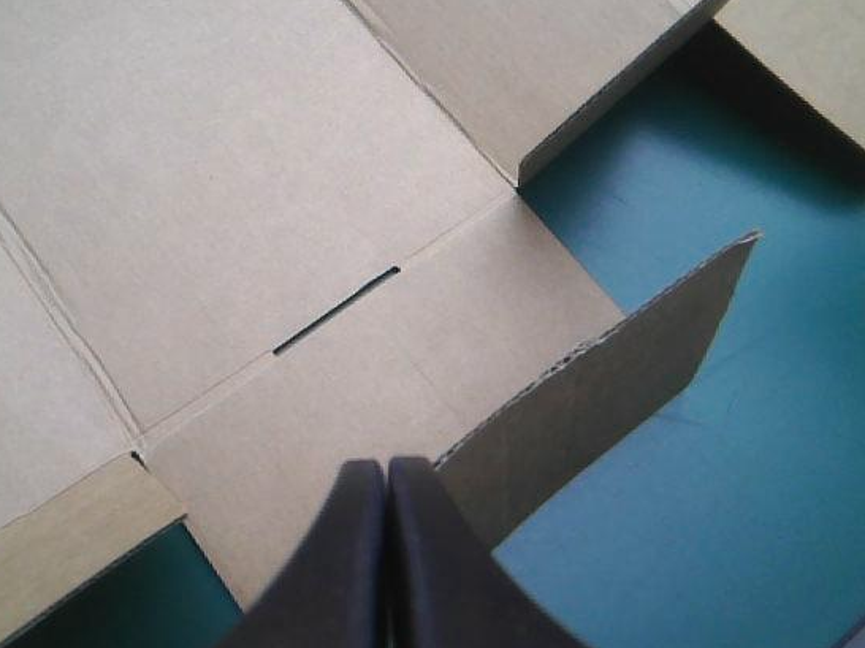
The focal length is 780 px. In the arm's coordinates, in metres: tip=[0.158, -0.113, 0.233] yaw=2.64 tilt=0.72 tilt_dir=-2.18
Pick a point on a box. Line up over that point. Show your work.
Box: pixel (194, 175)
Spot straight below the gripper: (342, 562)
Gap right in the picture ≈ -0.060 m
Gap up in the picture ≈ 0.153 m
Picture right, in the arm's axes = (cos(yaw), sin(yaw)) = (cos(2.64), sin(2.64)) = (-0.877, 0.481)
Picture up, in the arm's axes = (-sin(yaw), cos(yaw)) = (-0.481, -0.877)
Move = gap right * picture right + gap up * picture up = -0.060 * (-0.877, 0.481) + 0.153 * (-0.481, -0.877) = (-0.021, -0.163) m
New position = tip + move = (0.158, -0.113) + (-0.021, -0.163) = (0.137, -0.276) m
Length of the move = sqrt((-0.021)^2 + (-0.163)^2) = 0.164 m
Lined up before the move (within 0.02 m)? 0.164 >= 0.02, so no
